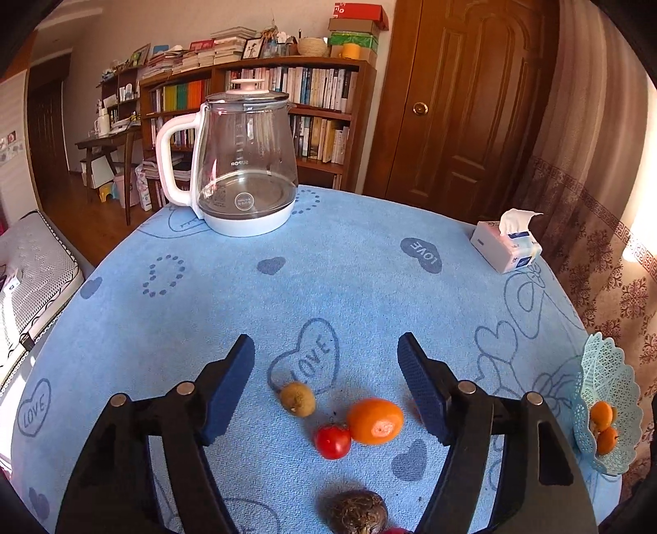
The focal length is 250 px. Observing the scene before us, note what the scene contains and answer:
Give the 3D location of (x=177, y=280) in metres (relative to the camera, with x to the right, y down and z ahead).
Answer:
(-0.165, 0.011, 0.246)

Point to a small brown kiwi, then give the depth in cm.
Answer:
[297,399], 16.4 cm

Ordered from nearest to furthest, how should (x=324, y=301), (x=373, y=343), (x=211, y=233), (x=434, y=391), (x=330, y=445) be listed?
(x=434, y=391) < (x=330, y=445) < (x=373, y=343) < (x=324, y=301) < (x=211, y=233)

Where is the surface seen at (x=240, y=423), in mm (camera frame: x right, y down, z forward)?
(-65, 115, 158)

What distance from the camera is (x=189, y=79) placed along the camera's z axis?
1051 millimetres

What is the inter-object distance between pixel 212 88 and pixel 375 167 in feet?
3.353

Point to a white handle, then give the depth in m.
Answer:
(166, 159), 0.261 m

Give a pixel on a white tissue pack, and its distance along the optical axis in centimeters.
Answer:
(507, 245), 32.4 centimeters

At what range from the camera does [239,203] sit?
0.291 m

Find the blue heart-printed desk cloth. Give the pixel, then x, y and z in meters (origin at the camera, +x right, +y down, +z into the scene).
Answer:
[329,279], at (0.003, 0.010, 0.284)

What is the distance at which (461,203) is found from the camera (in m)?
1.180

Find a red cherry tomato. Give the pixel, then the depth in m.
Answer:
[333, 442], 0.140 m

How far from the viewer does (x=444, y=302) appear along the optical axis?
0.913 feet

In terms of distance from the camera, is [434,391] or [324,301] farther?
[324,301]

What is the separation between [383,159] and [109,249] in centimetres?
192.8

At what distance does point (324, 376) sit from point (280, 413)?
50 millimetres

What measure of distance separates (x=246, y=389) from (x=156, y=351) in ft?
0.303

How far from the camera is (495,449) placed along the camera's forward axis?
0.146 meters

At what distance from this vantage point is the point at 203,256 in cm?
28.3

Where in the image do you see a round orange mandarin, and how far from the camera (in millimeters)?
(375, 421), 149 millimeters

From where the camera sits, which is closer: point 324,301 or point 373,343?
point 373,343

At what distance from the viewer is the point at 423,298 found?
11.00 inches

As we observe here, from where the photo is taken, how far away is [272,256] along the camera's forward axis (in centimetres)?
30.1
